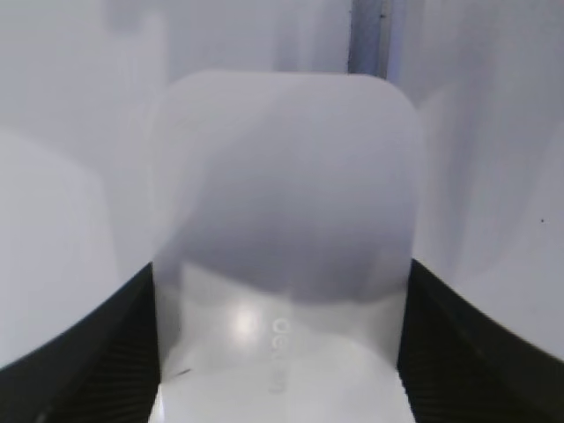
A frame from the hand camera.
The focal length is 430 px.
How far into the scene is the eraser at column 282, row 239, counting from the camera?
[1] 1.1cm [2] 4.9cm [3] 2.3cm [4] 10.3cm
4
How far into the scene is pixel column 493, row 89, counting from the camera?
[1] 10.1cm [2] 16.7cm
2
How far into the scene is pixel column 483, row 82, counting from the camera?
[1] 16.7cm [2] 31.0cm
1
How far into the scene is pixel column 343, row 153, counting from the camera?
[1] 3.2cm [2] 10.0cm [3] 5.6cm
2
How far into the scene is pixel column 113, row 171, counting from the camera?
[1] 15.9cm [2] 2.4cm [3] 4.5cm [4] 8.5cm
1
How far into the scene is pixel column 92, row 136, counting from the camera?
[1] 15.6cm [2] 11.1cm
1
